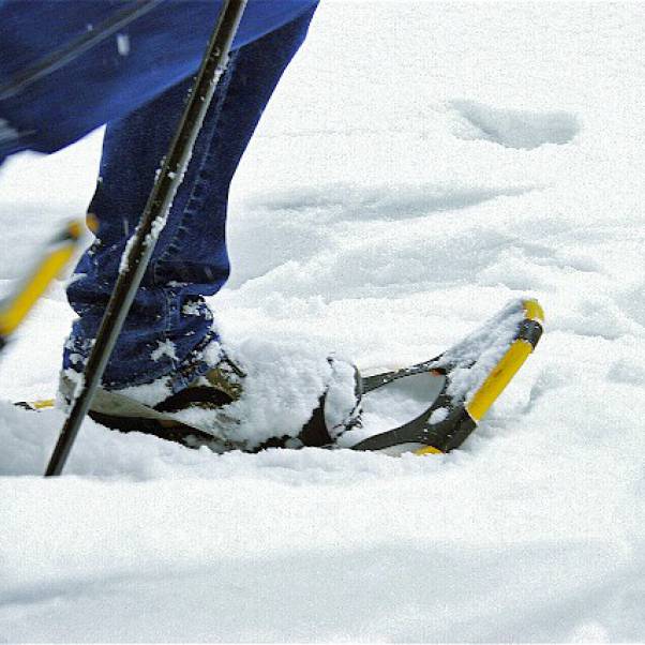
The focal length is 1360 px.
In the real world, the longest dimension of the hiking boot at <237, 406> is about 30cm.
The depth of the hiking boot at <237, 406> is 139cm.
